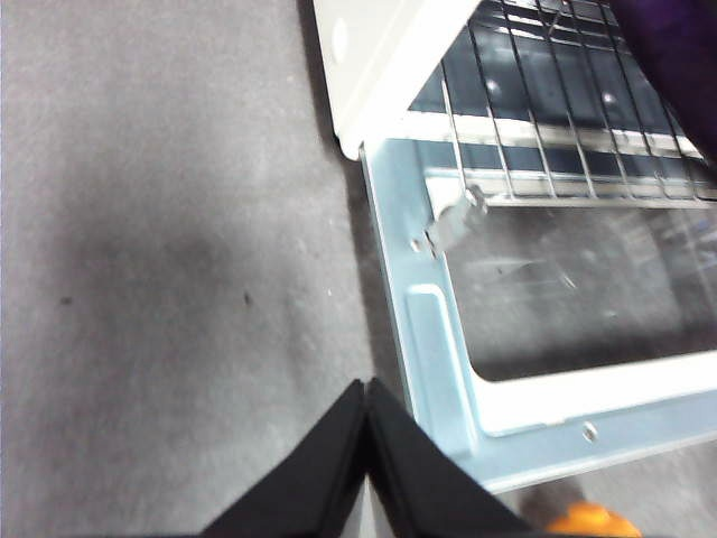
- Tool tip up/down in camera frame to the purple eggplant: Up
- the purple eggplant approach depth from fingertips: 18 centimeters
- the purple eggplant left-right relation to gripper: Right
